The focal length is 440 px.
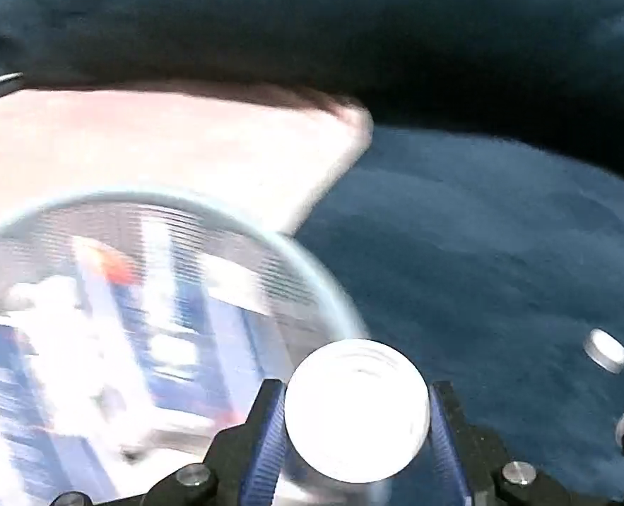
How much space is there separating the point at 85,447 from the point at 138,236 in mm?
132

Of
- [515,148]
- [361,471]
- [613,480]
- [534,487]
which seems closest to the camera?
[534,487]

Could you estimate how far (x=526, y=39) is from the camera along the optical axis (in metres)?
0.411

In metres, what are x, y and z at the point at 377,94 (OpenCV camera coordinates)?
(0.078, -0.200, 0.517)

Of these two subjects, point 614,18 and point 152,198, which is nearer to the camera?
point 152,198

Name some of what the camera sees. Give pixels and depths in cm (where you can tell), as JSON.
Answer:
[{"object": "clear bowl", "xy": [10, 376]}, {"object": "clear tub", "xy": [81, 376]}, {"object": "blue bed", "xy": [541, 237], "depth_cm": 40.9}]

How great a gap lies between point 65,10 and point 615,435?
71.5cm

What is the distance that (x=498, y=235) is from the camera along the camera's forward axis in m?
0.399

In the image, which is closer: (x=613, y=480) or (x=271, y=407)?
(x=271, y=407)

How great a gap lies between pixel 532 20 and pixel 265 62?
0.311 meters

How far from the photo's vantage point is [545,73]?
0.441 meters

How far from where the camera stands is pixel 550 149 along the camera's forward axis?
0.550 metres

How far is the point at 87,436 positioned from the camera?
0.143 m

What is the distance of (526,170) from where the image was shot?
1.652ft

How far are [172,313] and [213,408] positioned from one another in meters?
0.051

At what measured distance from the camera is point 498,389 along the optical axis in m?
0.267

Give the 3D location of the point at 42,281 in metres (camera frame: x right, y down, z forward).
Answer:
(-0.169, 0.015, 0.235)

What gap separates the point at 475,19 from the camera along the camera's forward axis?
403 mm
